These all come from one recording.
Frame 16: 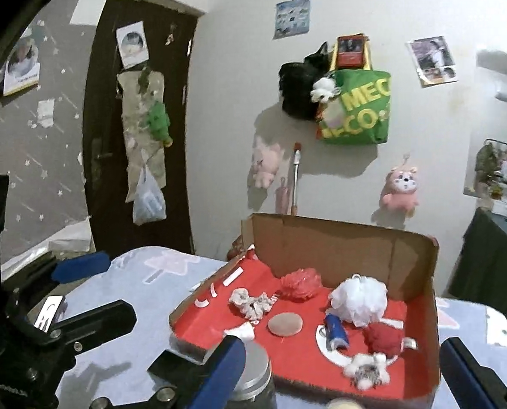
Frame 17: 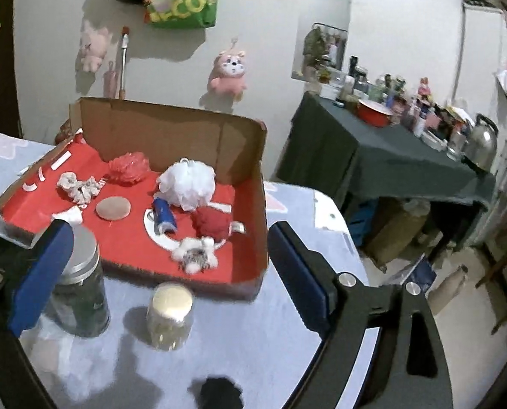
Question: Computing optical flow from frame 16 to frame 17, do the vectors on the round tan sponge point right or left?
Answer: left

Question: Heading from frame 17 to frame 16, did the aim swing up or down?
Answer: up

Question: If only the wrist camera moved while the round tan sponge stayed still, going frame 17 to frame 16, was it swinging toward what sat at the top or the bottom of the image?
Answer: the top

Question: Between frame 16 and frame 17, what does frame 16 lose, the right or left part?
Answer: right

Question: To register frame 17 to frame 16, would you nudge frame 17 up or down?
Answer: down

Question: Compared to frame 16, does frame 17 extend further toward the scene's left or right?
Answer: right

